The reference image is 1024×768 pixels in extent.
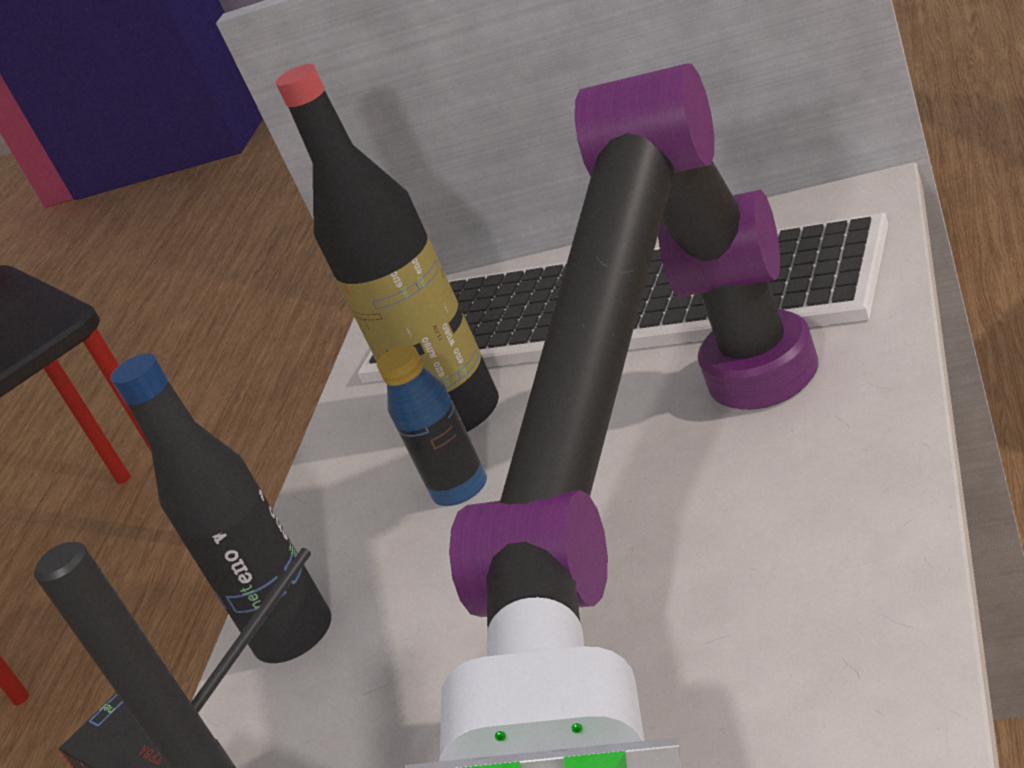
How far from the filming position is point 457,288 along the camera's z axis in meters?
1.333

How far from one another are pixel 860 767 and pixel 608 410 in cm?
23.1

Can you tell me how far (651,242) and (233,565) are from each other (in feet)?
1.127

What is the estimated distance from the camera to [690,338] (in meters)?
1.156

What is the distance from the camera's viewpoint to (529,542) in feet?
2.590

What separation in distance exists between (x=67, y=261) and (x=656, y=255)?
2772 mm

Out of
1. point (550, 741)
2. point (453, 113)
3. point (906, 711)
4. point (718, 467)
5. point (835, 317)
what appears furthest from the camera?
point (453, 113)

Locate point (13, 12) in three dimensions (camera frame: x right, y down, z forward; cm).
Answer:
(-124.3, -92.7, 377.1)

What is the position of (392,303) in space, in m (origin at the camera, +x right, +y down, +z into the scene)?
(-0.087, -0.059, 1.106)

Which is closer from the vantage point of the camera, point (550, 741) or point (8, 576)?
point (550, 741)

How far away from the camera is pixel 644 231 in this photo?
86.7cm

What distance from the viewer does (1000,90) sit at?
2.747 metres

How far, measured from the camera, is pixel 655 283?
1217 millimetres

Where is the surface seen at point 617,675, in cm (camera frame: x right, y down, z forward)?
(4.8, 13.4, 69.4)

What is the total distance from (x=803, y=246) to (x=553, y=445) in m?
0.441

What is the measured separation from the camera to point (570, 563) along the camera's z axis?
2.571ft

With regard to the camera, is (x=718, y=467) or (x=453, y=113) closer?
(x=718, y=467)

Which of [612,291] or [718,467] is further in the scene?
[718,467]

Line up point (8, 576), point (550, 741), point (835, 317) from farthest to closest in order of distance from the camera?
point (8, 576) → point (835, 317) → point (550, 741)

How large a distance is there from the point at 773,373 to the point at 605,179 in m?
0.235

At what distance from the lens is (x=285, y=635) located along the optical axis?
39.81 inches

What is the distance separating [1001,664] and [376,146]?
2.773 ft

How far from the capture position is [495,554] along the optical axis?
2.614 ft
